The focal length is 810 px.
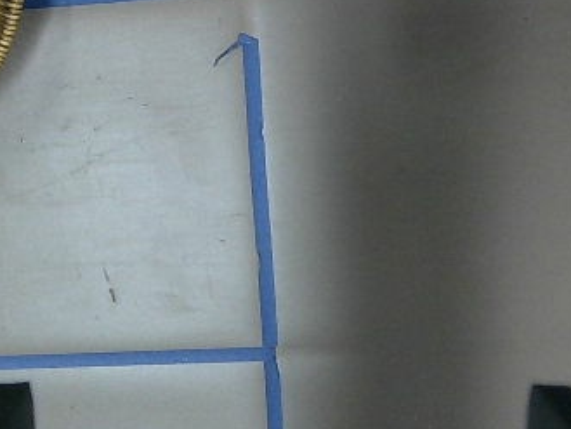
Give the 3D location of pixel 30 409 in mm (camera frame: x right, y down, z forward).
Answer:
(-47, 36, 149)

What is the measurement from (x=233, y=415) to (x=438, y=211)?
191mm

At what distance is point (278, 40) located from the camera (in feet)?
1.557

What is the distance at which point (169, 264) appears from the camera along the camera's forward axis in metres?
0.517

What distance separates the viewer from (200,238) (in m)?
0.512

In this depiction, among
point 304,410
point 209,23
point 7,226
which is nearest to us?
point 209,23

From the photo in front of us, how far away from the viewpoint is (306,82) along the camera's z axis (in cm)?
48.2

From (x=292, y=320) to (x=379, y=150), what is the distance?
123mm

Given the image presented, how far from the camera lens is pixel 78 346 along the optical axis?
0.534 metres

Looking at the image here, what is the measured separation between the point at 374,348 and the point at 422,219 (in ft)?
0.295

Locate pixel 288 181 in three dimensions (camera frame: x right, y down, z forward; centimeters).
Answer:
(0.2, -2.0, 50.0)

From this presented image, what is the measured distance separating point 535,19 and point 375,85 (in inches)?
3.81

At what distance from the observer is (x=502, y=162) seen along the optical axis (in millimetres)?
497

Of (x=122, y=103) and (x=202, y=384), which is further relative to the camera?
(x=202, y=384)

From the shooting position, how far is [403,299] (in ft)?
1.716

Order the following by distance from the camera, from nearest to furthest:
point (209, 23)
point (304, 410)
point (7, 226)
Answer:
1. point (209, 23)
2. point (7, 226)
3. point (304, 410)

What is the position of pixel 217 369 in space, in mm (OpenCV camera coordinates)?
(-45, 100, 538)

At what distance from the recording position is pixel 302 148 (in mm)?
494

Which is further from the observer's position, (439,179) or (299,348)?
(299,348)

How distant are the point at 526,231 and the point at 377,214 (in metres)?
0.090

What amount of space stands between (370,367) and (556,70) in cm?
21.5

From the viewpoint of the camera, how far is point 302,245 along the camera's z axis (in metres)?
0.513
